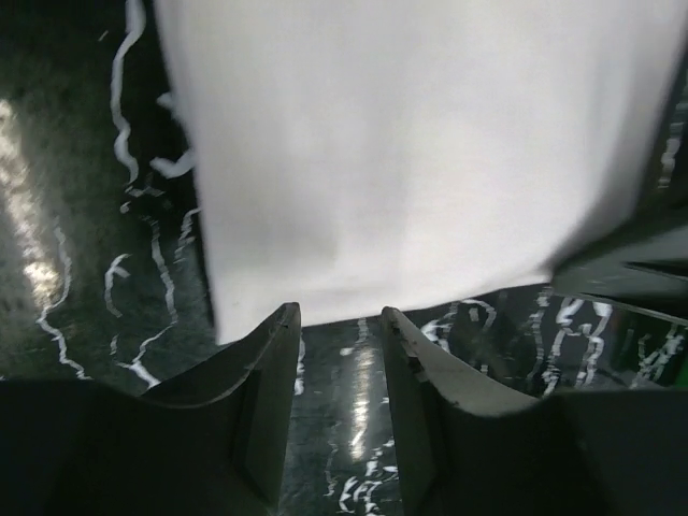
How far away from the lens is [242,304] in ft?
0.629

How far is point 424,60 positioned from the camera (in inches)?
6.06

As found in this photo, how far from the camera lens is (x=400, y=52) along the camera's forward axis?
150 mm

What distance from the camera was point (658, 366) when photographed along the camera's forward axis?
44.1 centimetres

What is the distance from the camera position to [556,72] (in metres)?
0.175

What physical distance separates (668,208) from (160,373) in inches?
9.93

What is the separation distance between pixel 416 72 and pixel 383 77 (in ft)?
0.044

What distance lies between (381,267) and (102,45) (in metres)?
0.135

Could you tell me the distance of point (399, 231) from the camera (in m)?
0.189

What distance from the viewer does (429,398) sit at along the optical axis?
73 mm

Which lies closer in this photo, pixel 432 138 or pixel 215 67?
pixel 215 67

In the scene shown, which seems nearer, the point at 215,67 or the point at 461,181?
the point at 215,67

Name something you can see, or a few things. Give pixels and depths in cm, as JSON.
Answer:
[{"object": "shirt", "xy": [409, 151], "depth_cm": 17.0}]

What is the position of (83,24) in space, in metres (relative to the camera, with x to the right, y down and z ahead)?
(-0.082, -0.074, 0.129)

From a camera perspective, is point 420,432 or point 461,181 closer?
point 420,432

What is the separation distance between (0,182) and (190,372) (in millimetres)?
109

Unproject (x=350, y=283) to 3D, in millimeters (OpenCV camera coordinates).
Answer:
(2, 10, 197)

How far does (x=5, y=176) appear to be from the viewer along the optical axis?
0.448 feet
